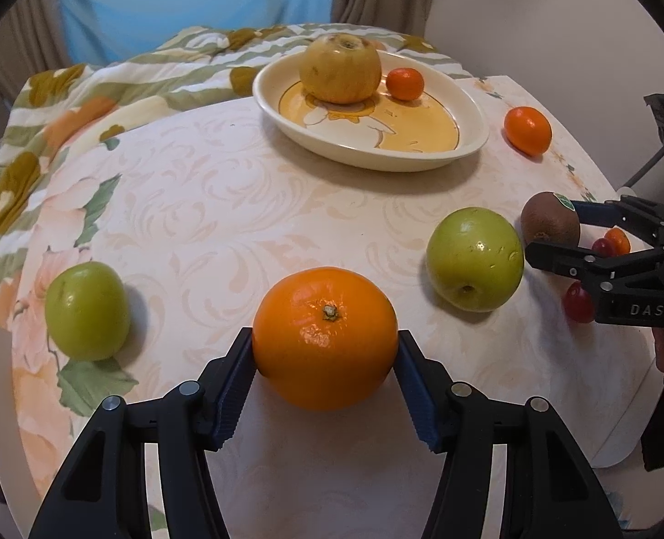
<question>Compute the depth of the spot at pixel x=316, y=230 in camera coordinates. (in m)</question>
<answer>roughly 0.16 m</answer>
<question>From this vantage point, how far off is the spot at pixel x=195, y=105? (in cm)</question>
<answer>roughly 50 cm</answer>
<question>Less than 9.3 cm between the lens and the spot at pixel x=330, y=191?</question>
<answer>no</answer>
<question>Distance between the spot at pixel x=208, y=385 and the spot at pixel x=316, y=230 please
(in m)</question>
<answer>roughly 0.11 m</answer>
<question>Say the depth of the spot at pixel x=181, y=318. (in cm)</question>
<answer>roughly 13 cm</answer>
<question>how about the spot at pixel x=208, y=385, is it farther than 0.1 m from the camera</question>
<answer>no</answer>
